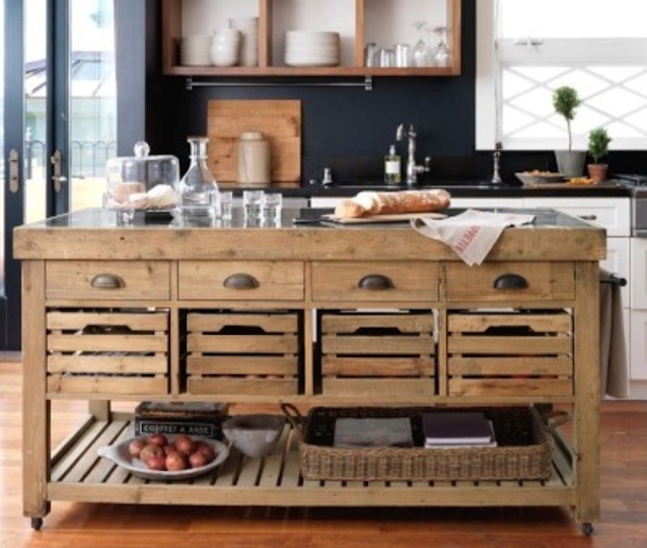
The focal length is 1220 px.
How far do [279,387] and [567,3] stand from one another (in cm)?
374

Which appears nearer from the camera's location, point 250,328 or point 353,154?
point 250,328

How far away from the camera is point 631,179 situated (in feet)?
20.5

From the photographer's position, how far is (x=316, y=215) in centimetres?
420

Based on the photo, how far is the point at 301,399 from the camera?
3760 millimetres

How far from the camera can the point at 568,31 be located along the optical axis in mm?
6699

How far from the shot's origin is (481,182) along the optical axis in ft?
21.7

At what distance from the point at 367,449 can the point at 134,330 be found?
0.82 metres

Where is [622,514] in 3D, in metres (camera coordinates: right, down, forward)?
(0.98, 0.79, 4.01)

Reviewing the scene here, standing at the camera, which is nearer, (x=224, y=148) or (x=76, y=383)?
(x=76, y=383)

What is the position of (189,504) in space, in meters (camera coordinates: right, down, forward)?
(-0.44, 0.75, 3.96)

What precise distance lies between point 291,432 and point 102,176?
115 inches

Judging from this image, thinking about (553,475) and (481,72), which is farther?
(481,72)

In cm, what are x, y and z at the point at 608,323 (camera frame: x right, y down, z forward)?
(93, 16, 399)

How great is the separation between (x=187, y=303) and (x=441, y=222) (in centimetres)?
82

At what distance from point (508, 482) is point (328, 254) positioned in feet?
3.02

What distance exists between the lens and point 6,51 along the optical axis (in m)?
6.73

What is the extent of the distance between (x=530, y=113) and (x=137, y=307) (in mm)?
3550

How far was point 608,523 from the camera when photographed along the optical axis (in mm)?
3918

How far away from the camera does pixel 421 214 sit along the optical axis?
399 centimetres

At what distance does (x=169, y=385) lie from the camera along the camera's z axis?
3795 mm
